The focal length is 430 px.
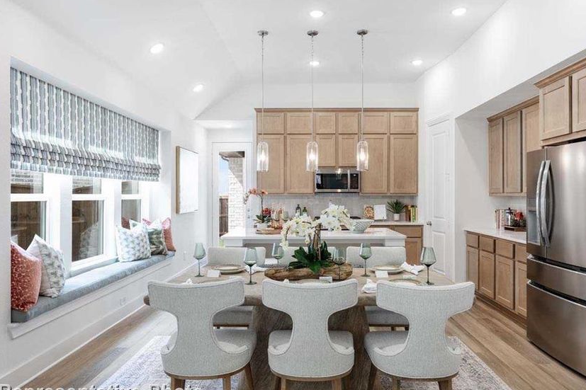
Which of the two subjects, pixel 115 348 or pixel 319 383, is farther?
pixel 115 348

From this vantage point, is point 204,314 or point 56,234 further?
point 56,234

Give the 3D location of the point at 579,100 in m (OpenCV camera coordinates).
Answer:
(2.06, -0.68, 3.08)

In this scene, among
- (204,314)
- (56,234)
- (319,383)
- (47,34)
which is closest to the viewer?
(204,314)

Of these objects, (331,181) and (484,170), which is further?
(331,181)

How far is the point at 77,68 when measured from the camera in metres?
3.71

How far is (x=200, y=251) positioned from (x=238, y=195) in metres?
5.30

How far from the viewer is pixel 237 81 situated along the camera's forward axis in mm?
6843

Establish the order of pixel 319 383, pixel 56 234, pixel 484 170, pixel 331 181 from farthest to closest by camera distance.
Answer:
pixel 331 181
pixel 484 170
pixel 56 234
pixel 319 383

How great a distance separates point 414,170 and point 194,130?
3.69 metres

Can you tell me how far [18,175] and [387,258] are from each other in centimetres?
302

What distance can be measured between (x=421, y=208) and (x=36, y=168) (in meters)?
5.03

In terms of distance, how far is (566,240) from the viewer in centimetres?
311

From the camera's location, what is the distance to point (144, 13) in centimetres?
382

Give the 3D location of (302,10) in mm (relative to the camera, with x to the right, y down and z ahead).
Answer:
(92, -1816, 4283)

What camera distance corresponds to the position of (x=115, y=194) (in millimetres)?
5025

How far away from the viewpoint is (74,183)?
4.26m

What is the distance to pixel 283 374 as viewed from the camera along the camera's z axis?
229 centimetres

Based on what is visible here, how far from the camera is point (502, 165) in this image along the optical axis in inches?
198

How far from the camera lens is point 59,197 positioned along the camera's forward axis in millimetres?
3934

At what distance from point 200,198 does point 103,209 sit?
2.99 metres

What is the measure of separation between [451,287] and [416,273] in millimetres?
964

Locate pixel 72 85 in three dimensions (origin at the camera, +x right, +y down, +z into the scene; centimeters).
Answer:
(-183, -91, 366)
